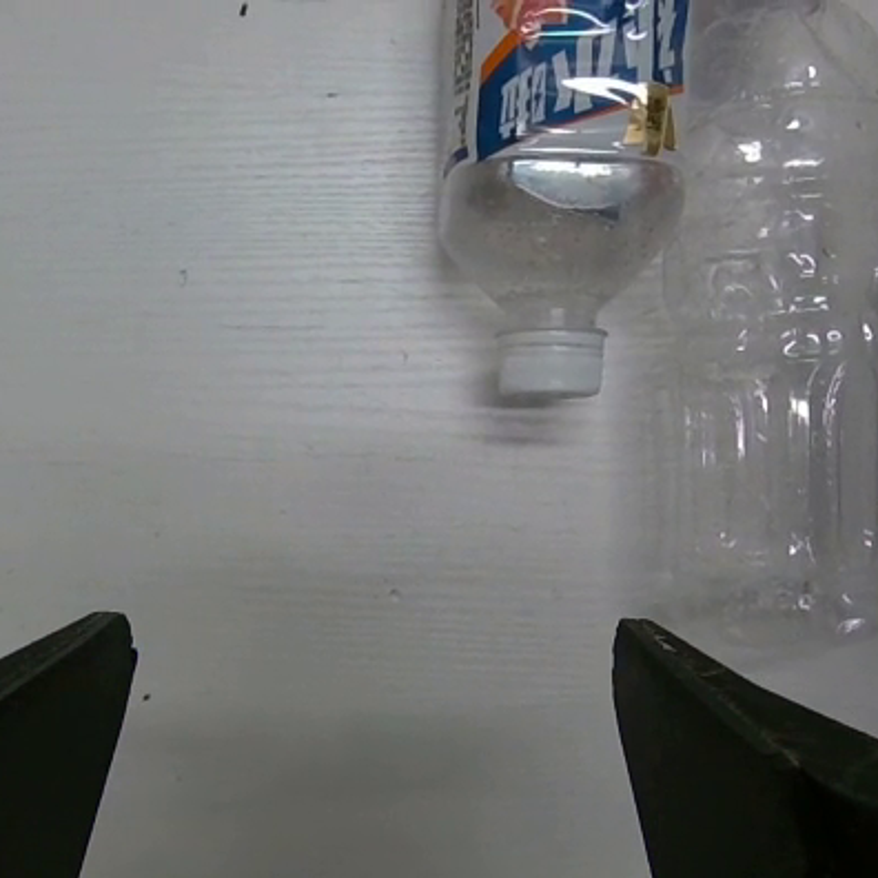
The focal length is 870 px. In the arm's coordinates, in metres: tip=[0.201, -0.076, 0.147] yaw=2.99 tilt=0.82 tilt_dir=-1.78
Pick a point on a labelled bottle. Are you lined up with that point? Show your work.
Labelled bottle: at (559, 180)
Where the gripper would land if lowered straight down: (359, 563)
Offset right in the image ≈ 0.051 m
Offset up in the image ≈ 0.104 m
Image right, in the arm's axes = (cos(yaw), sin(yaw)) = (cos(2.99), sin(2.99)) = (-0.989, 0.151)
Image up, in the arm's axes = (-sin(yaw), cos(yaw)) = (-0.151, -0.989)
Move = offset right · image right + offset up · image up = 0.051 · (-0.989, 0.151) + 0.104 · (-0.151, -0.989) = (-0.066, -0.095) m
New position = tip + move = (0.201, -0.076) + (-0.066, -0.095) = (0.135, -0.171) m
Distance to move = √((-0.066)² + (-0.095)²) = 0.116 m
Lined up (within 0.02 m)? 0.116 ≥ 0.02, so no
